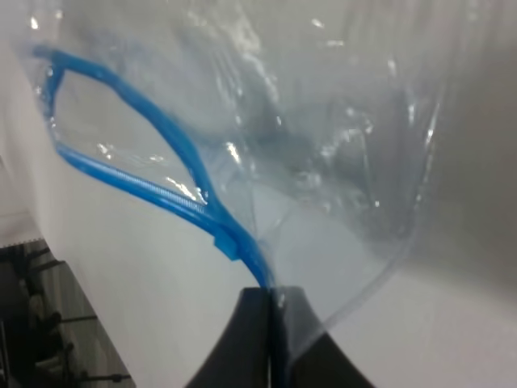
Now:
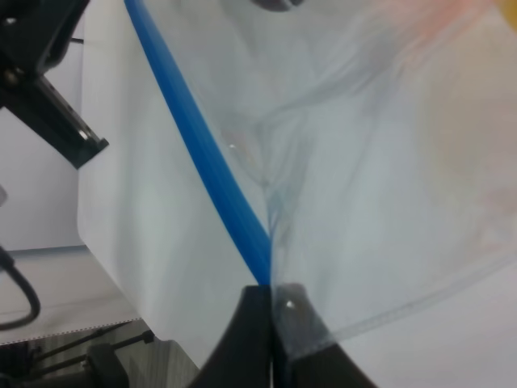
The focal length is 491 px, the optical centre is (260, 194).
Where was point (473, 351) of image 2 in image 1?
[363, 326]
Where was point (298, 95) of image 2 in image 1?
out of view
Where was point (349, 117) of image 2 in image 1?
out of view
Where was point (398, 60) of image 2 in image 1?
out of view
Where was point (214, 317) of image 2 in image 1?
[90, 238]
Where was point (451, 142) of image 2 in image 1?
out of view
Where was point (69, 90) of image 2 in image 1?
out of view
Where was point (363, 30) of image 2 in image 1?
out of view
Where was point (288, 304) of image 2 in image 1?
on the gripper
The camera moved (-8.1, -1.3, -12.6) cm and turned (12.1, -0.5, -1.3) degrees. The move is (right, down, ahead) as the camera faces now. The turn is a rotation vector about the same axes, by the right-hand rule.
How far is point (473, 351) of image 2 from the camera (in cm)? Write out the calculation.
Same point in image 1: (363, 326)
Lens distortion: small
Without the rotation = (363, 326) rotated by (-12.1, 0.5, 1.3) degrees = (372, 449)
Parallax in x = 372 - 473 = -101 px
Pixels from centre = 372 - 260 = 112 px
Depth = (focal length × move right - pixels from centre × move ahead) / parallax = (491 × (-8.1) - 112 × (-12.6)) / (-101) = (-3977.1 - (-1411.2)) / (-101) = -2565.9 / (-101) = 25.4 cm
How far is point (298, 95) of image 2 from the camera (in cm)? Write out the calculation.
Same point in image 1: out of view, so can't triangulate
Depth ≈ 35.7 cm
